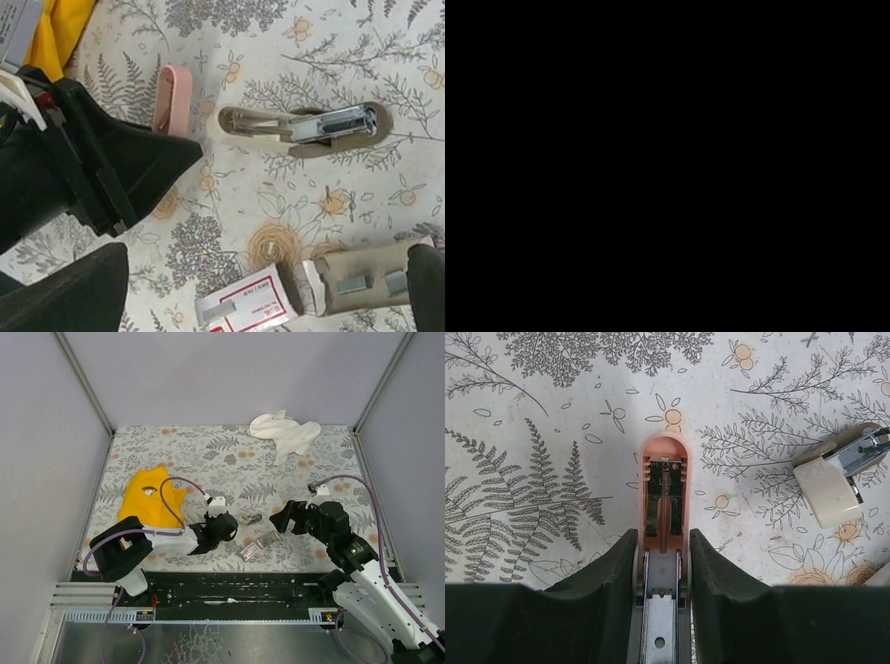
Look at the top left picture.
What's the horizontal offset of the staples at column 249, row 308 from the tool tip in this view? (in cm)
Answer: 1.2 centimeters to the left.
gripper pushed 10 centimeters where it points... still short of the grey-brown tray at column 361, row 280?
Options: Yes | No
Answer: No
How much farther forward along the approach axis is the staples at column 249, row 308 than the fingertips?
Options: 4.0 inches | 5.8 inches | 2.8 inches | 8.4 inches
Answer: 2.8 inches
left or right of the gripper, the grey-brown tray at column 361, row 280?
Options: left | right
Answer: right
